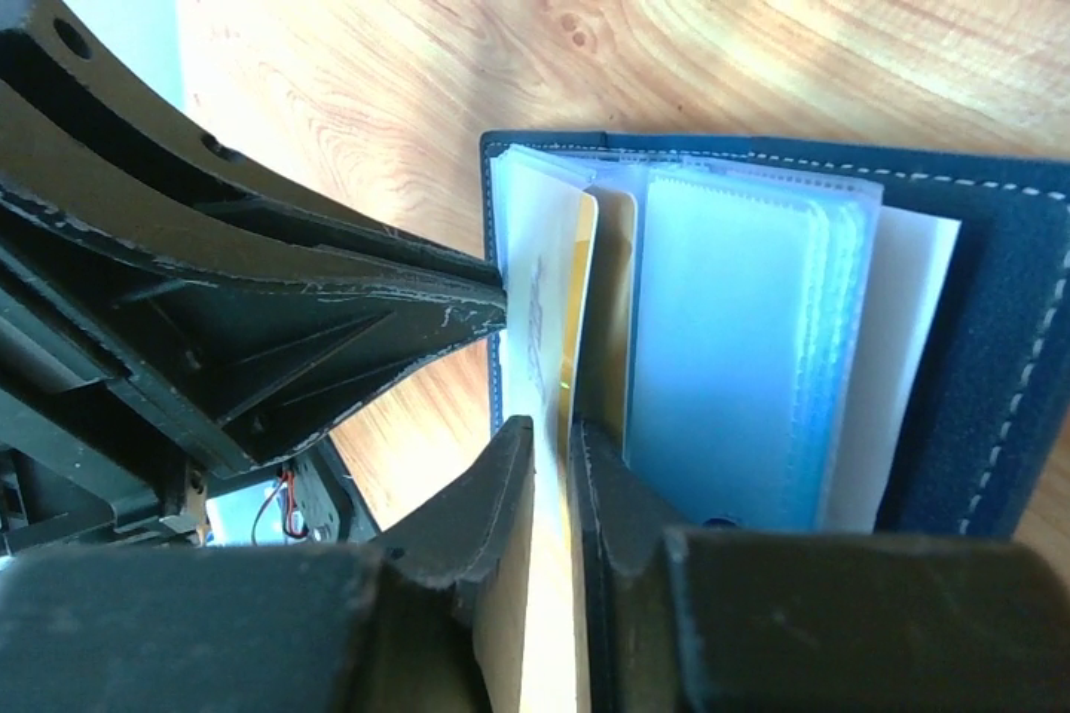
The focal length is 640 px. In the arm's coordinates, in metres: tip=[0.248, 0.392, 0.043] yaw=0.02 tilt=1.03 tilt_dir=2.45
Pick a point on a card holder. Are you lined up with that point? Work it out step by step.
Card holder: pixel (1052, 214)
Spot straight below the gripper: (539, 425)
Offset right in the picture ≈ 0.087 m
Offset up in the picture ≈ 0.052 m
Picture right, in the arm's axes = (cos(yaw), sin(yaw)) = (cos(0.02), sin(0.02)) = (1.000, 0.020)
Picture up, in the arm's axes = (-sin(yaw), cos(yaw)) = (-0.020, 1.000)
Move = offset right × picture right + offset up × picture up = 0.087 × (1.000, 0.020) + 0.052 × (-0.020, 1.000) = (0.086, 0.054) m
New position = tip + move = (0.248, 0.392) + (0.086, 0.054) = (0.334, 0.446) m
Distance to move = √(0.086² + 0.054²) = 0.102 m
Lined up (within 0.02 m)? 0.102 ≥ 0.02, so no
